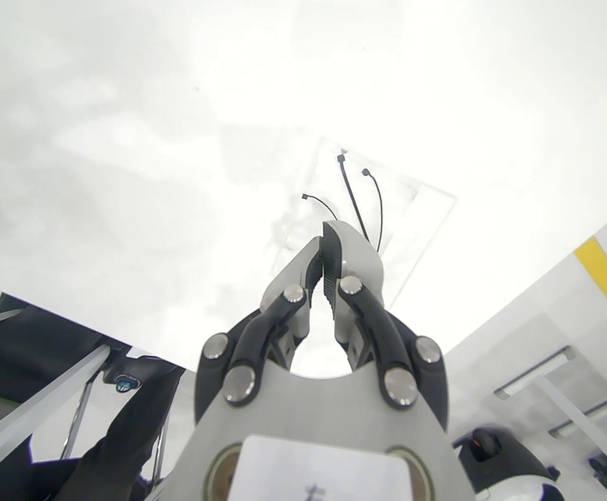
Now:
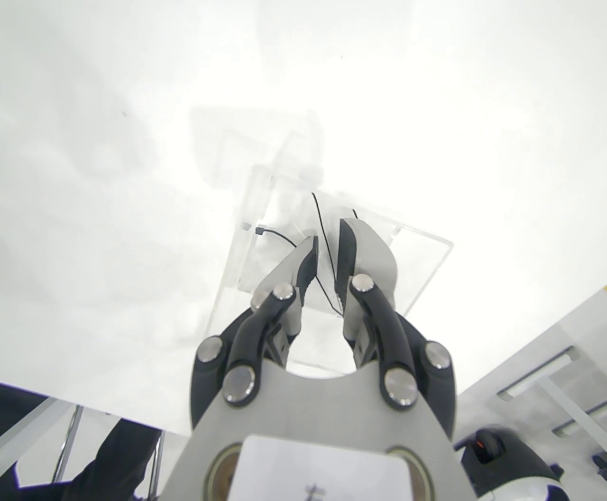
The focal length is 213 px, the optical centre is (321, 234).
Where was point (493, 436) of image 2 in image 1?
[490, 435]
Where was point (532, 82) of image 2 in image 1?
[506, 76]
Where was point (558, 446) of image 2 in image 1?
[555, 448]
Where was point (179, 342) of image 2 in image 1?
[217, 287]
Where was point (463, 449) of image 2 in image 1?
[459, 447]
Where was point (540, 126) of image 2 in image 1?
[514, 110]
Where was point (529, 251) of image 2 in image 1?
[508, 216]
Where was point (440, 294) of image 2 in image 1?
[435, 252]
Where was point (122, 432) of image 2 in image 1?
[132, 411]
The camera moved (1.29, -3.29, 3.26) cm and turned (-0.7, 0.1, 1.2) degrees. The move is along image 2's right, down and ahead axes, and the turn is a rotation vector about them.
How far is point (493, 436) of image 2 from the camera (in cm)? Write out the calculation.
In image 1: (490, 435)
Lens distortion: small
Without the rotation = (490, 435) rotated by (0.7, -0.1, -1.2) degrees = (492, 426)
Shift in y = 426 − 436 = -10 px
Pixels from centre = 426 − 234 = 192 px
Depth = (focal length × move down − pixels from centre × move ahead) ÷ shift = (213 × (-3.29) − 192 × 3.26) ÷ (-10) = (-700.77 − 625.92) ÷ (-10) = -1326.69 ÷ (-10) = 132.7 cm
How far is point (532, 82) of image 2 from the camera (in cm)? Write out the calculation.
In image 1: (506, 76)
Lens distortion: small
Without the rotation = (506, 76) rotated by (0.7, -0.1, -1.2) degrees = (504, 68)
Shift in x = 504 − 532 = -28 px
Pixels from centre = 504 − 321 = 183 px
Depth = (focal length × move right − pixels from centre × move ahead) ÷ shift = (213 × 1.29 − 183 × 3.26) ÷ (-28) = (274.77 − 596.58) ÷ (-28) = -321.81 ÷ (-28) = 11.5 cm
